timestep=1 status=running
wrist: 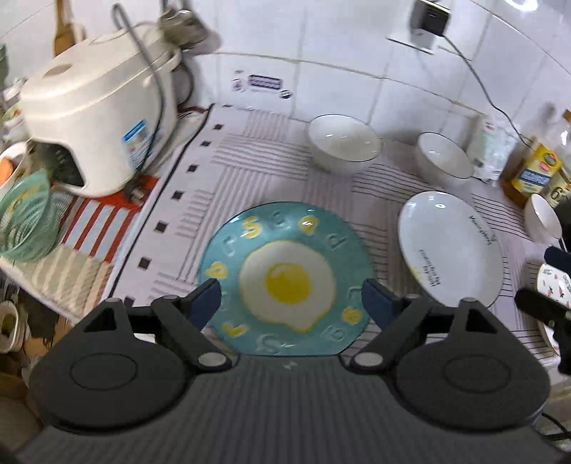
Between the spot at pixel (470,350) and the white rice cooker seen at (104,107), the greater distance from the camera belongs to the white rice cooker seen at (104,107).
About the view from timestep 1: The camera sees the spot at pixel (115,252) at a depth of 31.1 cm.
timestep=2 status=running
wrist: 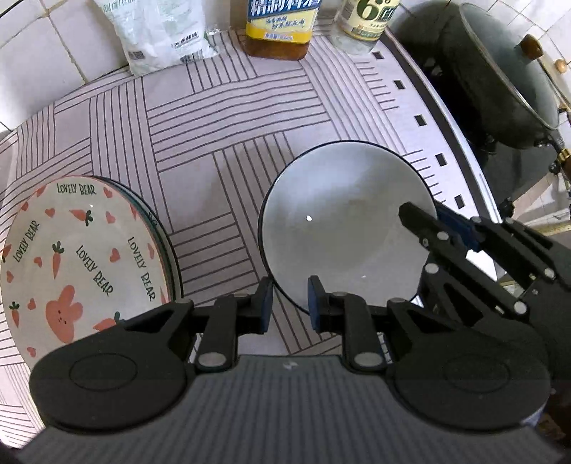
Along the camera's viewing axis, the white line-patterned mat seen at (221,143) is 24.5 cm out.
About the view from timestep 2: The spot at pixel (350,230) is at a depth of 18.7 cm.
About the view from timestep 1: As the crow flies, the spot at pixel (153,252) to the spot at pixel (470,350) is 34.4 cm.
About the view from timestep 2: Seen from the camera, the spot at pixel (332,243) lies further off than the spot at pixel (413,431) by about 15.1 cm.
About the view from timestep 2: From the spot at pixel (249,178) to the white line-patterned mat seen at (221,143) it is 4.6 cm.
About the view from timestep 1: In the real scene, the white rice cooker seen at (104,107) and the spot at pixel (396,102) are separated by 47.6 cm, point to point.
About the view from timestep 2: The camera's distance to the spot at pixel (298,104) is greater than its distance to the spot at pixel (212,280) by 5.1 cm.
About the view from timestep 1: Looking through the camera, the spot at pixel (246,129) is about 46.9 cm away.
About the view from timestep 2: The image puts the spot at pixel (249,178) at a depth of 24.1 cm.
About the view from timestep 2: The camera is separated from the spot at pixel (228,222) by 23.0 cm.
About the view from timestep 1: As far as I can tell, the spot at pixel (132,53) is 24.7 cm from the camera.
